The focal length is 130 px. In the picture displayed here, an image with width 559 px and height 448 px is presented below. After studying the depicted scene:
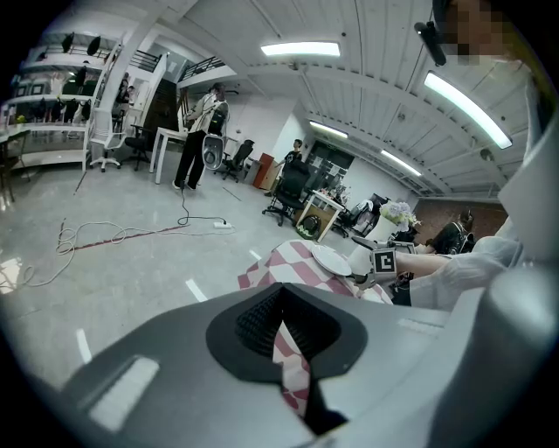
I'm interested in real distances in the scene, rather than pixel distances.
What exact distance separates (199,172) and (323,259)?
6.698 ft

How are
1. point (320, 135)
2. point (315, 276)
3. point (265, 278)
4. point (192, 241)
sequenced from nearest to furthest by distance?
point (265, 278), point (315, 276), point (192, 241), point (320, 135)

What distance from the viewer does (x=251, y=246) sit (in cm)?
137.3

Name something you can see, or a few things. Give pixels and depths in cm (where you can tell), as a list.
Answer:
- power strip (225, 225): 143.0 cm
- loose cable (113, 234)

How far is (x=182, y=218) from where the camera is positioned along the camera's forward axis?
118.7 centimetres

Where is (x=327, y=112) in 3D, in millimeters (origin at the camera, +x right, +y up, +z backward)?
(1266, 3093, -3031)

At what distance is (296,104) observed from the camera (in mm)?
3017

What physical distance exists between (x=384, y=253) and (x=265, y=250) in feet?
4.157

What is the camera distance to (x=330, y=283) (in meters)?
0.338

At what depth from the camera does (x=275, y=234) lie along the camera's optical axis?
1.827 meters

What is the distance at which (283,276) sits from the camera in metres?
0.290

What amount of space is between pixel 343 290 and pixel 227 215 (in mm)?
1638

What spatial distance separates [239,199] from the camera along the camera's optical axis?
2347 mm

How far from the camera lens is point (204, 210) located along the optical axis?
1.520 meters

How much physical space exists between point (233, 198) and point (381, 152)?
4.526m

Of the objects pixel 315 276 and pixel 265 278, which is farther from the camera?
pixel 315 276

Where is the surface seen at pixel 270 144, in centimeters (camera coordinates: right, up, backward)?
(-34.4, 217.6, -345.2)

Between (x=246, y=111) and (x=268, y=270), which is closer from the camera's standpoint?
(x=268, y=270)
